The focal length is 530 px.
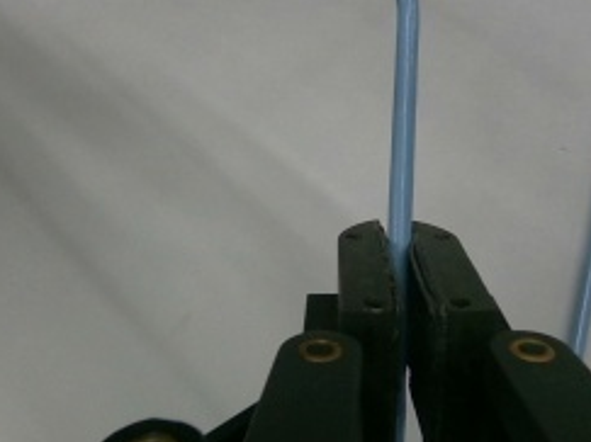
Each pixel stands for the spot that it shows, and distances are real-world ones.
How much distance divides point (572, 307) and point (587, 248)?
19 millimetres

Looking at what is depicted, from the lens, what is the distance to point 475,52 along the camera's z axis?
18.5 cm

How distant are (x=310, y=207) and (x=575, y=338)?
0.088 meters

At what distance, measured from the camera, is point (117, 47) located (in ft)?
0.710

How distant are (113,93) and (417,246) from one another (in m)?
0.152

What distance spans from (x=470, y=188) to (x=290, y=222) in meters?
0.059

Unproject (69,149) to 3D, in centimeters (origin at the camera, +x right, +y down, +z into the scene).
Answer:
(-8.1, -2.6, 20.0)

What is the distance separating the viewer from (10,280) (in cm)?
18.2

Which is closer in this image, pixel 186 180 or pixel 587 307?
pixel 587 307

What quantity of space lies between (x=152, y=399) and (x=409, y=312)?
98 millimetres

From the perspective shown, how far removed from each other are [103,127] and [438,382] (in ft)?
0.545

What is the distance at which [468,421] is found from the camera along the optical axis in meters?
0.075

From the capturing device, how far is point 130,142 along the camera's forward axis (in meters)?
0.197

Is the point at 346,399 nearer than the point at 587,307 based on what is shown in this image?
Yes

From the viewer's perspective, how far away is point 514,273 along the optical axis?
0.151 metres

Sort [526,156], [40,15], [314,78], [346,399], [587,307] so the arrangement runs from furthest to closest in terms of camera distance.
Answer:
[40,15] → [314,78] → [526,156] → [587,307] → [346,399]

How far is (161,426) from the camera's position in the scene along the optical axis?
60 mm

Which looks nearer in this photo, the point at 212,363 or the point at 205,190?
the point at 212,363

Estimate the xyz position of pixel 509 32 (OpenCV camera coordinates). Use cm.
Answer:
(7.8, -6.8, 18.6)

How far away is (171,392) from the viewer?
15.7 centimetres

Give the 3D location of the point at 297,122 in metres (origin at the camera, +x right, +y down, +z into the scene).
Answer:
(0.001, -0.034, 0.187)

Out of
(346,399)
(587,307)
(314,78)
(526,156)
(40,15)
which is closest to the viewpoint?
(346,399)

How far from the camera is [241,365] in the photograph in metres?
0.156
